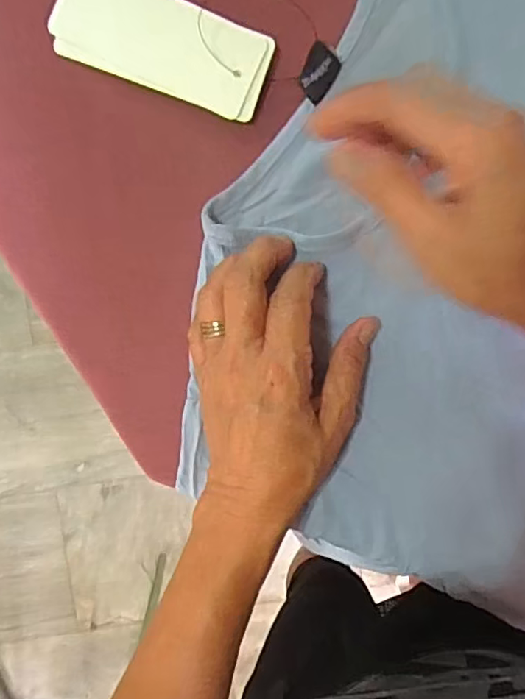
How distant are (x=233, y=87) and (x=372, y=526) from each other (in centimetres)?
26.1

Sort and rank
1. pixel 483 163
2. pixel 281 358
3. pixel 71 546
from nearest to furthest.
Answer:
pixel 483 163, pixel 281 358, pixel 71 546

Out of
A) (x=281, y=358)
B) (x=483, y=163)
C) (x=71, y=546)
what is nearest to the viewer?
(x=483, y=163)

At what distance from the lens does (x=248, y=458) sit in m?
0.290

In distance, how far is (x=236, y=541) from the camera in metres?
0.288

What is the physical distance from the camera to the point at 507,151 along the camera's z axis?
0.684 ft

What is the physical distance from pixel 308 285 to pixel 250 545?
139 millimetres

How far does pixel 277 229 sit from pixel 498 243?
14.0 centimetres

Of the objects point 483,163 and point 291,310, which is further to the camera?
point 291,310

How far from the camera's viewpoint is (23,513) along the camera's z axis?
1201mm

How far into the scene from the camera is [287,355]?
280 millimetres

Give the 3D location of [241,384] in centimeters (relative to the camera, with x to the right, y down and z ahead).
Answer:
(-1.0, 1.8, 28.6)

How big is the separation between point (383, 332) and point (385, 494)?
9.6 cm

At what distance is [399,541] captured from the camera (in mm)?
328

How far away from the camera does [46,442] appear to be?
47.11 inches

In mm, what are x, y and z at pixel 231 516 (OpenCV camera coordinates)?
(-16, 88, 294)

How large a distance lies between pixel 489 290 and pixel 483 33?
17.0 cm

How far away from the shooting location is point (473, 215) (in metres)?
0.219

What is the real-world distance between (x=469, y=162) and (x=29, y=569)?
125.4cm

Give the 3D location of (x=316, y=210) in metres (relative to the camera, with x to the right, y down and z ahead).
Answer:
(0.031, -0.078, 0.325)

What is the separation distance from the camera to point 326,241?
326mm

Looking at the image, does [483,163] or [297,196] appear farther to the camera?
[297,196]

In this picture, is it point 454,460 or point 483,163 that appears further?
point 454,460
